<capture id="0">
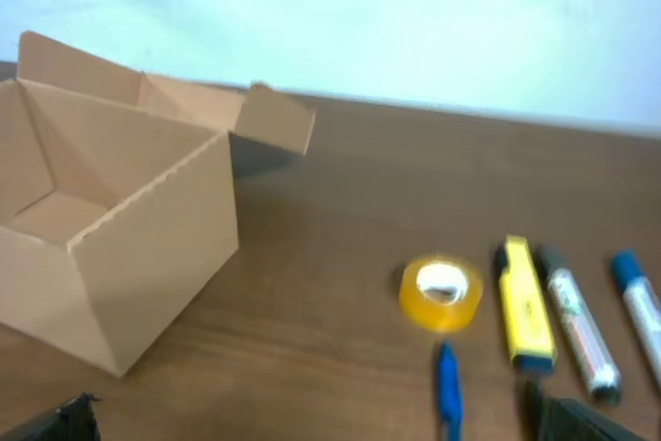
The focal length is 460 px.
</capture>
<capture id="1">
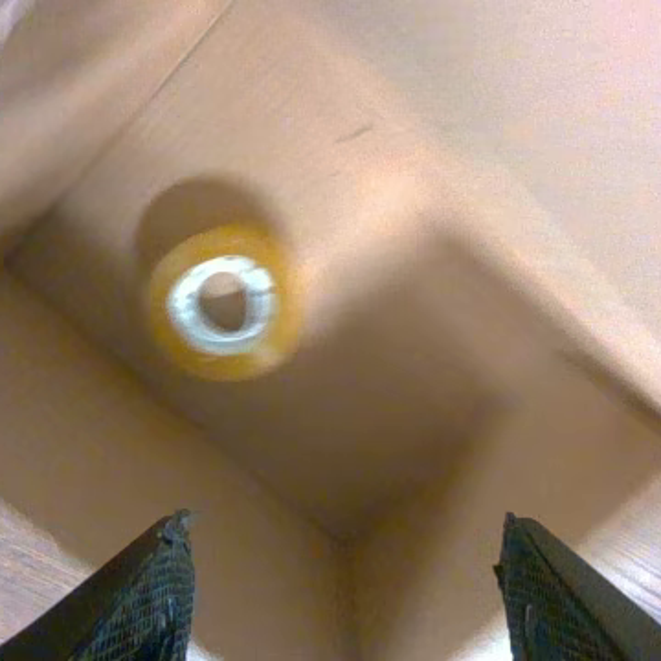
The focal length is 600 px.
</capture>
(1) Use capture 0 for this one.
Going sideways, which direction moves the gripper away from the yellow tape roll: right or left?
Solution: left
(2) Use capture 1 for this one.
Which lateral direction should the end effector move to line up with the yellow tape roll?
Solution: left
